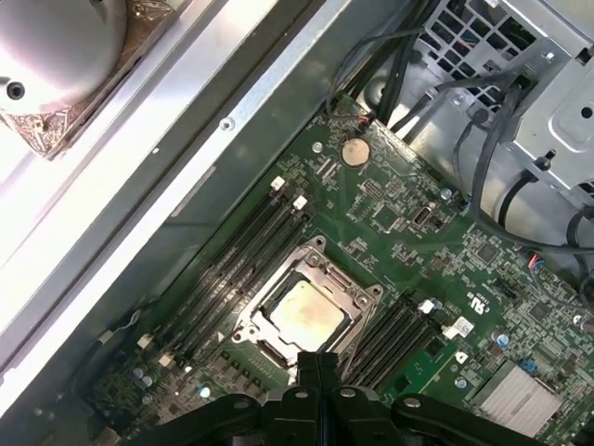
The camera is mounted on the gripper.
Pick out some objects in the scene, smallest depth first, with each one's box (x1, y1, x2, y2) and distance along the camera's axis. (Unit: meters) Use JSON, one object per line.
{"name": "black cable", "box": [471, 85, 594, 255], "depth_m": 0.201}
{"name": "black cable", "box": [391, 72, 517, 133], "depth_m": 0.232}
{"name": "black cable", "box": [325, 28, 423, 120], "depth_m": 0.250}
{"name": "black cable", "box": [377, 0, 439, 125], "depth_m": 0.253}
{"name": "silver heatsink", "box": [472, 361, 562, 438], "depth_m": 0.262}
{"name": "black memory slot", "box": [344, 300, 436, 389], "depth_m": 0.269}
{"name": "black memory slot", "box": [184, 215, 307, 358], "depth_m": 0.270}
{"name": "green motherboard", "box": [85, 114, 594, 446], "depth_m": 0.272}
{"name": "black cable", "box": [497, 175, 534, 228], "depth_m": 0.273}
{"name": "black memory slot", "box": [158, 194, 286, 337], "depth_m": 0.274}
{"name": "black memory slot", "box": [171, 203, 291, 344], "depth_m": 0.274}

